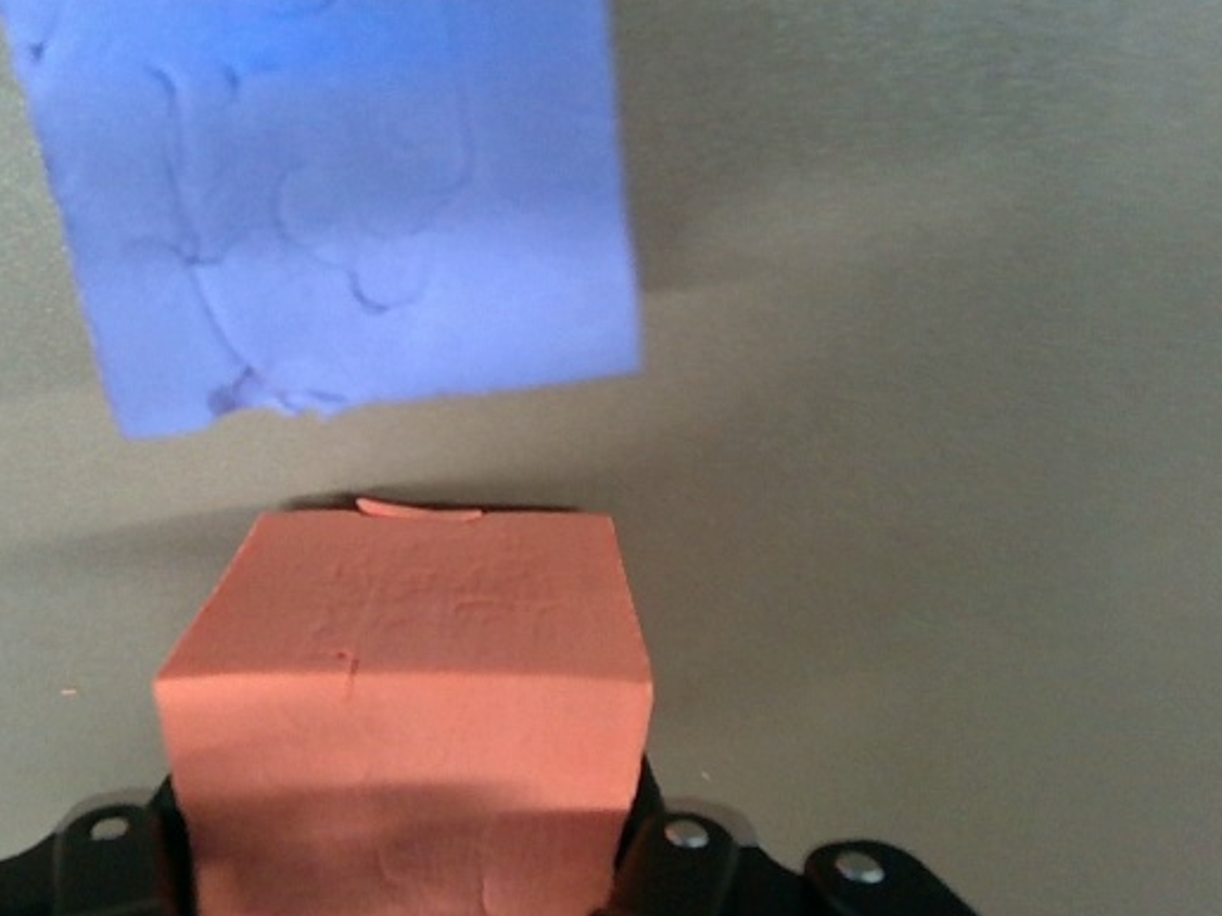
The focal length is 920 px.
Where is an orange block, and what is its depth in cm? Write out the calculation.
Position in the image: (404, 696)
Edge pixels: (169, 749), (641, 749)
Size in the image = 641 − 169 = 472 px
Physical size ≈ 6.0 cm
Depth = focal length × physical size ÷ size in the image = 920 × 6.0 ÷ 472 = 11.7 cm
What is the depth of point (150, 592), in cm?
18.0
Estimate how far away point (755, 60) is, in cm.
14.7
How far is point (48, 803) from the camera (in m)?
0.199
